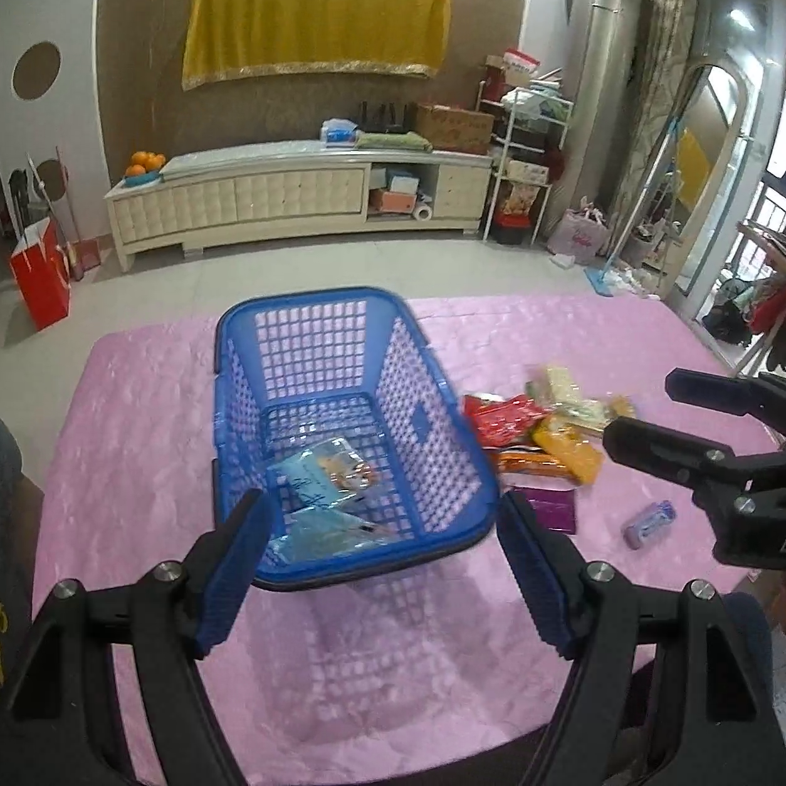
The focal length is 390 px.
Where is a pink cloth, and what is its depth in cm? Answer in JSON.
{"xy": [395, 674], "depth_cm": 25.1}
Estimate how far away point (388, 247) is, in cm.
162.5
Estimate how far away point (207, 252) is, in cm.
151.2
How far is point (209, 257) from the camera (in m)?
1.483
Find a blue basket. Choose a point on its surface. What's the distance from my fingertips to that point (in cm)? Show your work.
Where the fingertips would meet: pixel (381, 491), depth ≈ 13.1 cm
Blue basket: pixel (308, 368), depth ≈ 41.7 cm
Ahead = object depth − fingertip depth = 41.7 − 13.1 = 28.6 cm
Right of the fingertips ≈ -8.1 cm
Down from the fingertips ≈ -6.0 cm
Distance = √(ahead² + right² + down²) = √(28.6² + (-8.1)² + (-6.0)²) = 30.3 cm
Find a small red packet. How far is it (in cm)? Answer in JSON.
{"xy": [499, 425], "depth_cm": 41.6}
